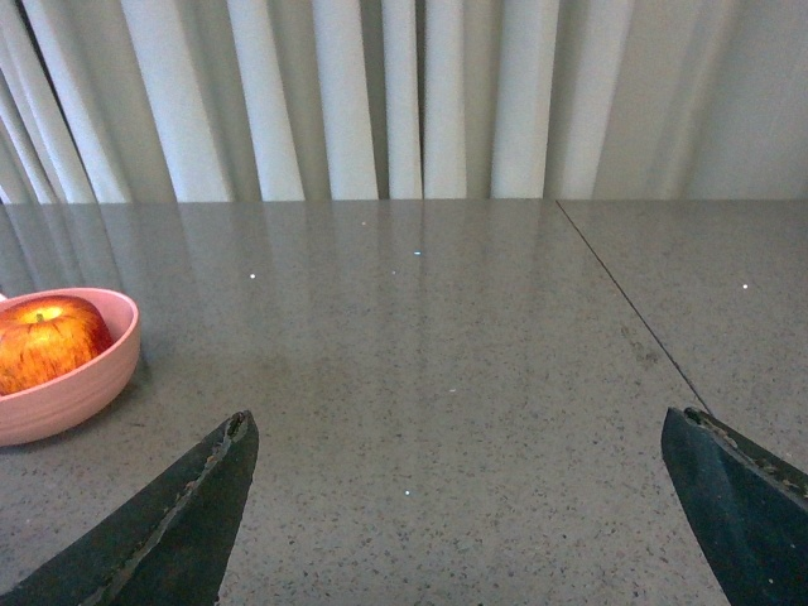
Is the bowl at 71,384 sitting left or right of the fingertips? left
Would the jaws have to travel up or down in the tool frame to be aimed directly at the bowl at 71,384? down
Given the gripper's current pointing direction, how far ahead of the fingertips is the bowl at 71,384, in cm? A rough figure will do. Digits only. 16
